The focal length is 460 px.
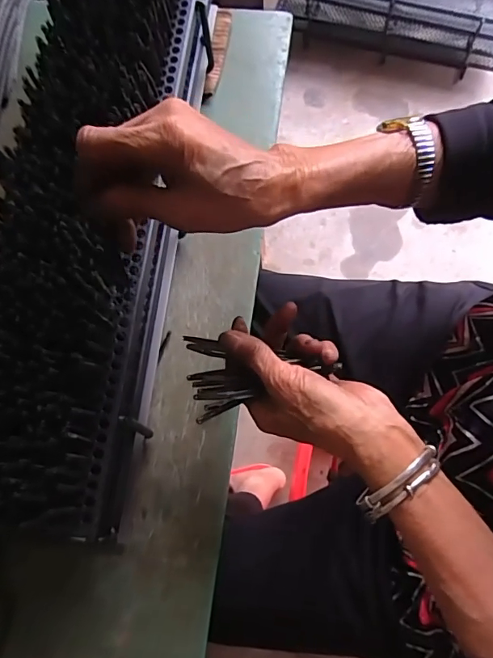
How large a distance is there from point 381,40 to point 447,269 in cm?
71.3

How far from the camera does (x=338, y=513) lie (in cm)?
41.8

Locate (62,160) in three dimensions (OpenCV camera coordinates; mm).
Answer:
(-149, -135, 394)

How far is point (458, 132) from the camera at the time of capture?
1.154 feet

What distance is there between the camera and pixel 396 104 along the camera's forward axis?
135.6 centimetres

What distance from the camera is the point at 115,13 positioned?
0.440 m

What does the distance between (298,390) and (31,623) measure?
319mm

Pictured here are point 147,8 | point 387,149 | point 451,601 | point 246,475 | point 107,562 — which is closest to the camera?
point 451,601

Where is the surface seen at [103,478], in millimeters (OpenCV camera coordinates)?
(-110, 116, 349)

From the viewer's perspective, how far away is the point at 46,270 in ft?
1.189

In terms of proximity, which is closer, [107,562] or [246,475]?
[107,562]

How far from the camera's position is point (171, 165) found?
269 mm

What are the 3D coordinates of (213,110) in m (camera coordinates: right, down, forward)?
(-0.037, -0.253, 0.562)

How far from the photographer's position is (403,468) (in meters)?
0.276

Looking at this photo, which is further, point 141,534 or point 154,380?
point 154,380

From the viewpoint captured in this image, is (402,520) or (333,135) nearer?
(402,520)

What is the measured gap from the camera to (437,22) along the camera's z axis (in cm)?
124.8

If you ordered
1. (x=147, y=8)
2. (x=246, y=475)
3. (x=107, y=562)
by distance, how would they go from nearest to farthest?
1. (x=107, y=562)
2. (x=147, y=8)
3. (x=246, y=475)

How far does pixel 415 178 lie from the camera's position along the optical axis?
13.60 inches

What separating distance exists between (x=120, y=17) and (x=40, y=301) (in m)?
0.272

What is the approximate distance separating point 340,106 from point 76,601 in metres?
1.364

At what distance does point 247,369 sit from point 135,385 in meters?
0.115

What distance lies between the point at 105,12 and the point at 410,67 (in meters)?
1.176
